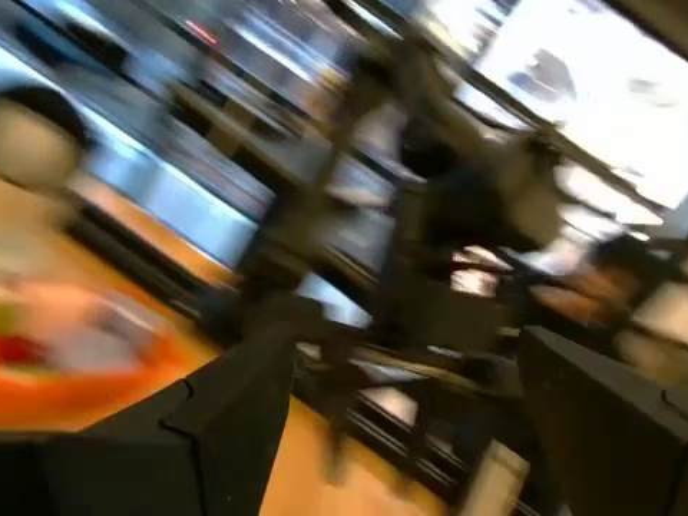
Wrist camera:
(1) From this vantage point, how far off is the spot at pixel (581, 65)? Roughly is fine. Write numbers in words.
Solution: two hundred ninety-one centimetres
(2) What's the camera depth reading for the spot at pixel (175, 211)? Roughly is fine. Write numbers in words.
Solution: two hundred twenty-two centimetres
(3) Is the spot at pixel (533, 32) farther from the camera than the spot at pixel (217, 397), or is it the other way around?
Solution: the spot at pixel (533, 32)
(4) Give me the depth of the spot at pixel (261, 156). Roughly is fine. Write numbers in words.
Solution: ninety-six centimetres
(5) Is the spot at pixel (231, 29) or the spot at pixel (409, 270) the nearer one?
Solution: the spot at pixel (409, 270)
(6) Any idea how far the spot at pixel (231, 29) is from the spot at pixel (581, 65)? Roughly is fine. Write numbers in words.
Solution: two hundred eighteen centimetres
